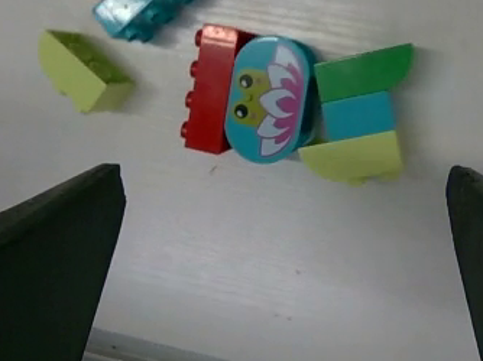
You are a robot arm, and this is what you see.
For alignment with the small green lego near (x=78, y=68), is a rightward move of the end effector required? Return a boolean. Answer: false
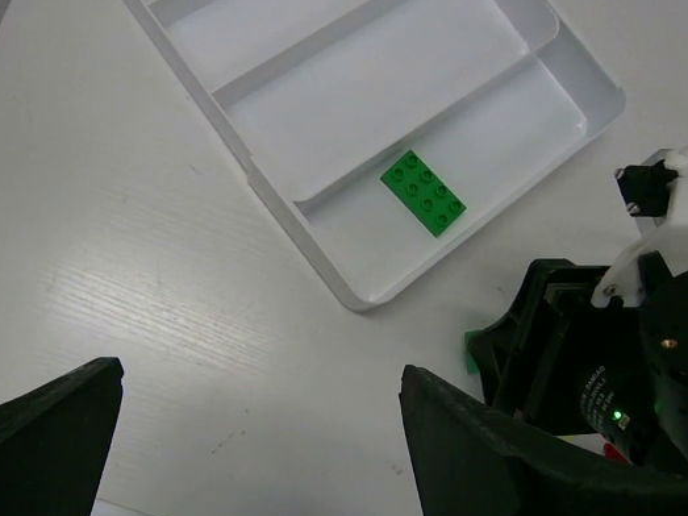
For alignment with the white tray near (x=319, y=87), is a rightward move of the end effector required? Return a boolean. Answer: true
